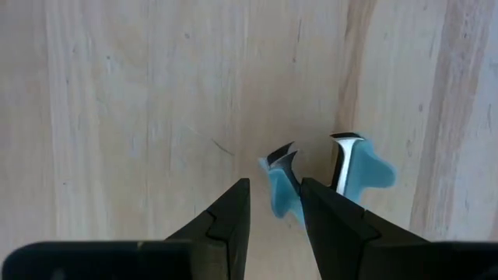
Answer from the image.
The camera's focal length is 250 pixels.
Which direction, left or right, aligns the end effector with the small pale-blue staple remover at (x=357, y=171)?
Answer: right
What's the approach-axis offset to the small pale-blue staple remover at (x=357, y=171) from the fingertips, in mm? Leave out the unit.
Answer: 15
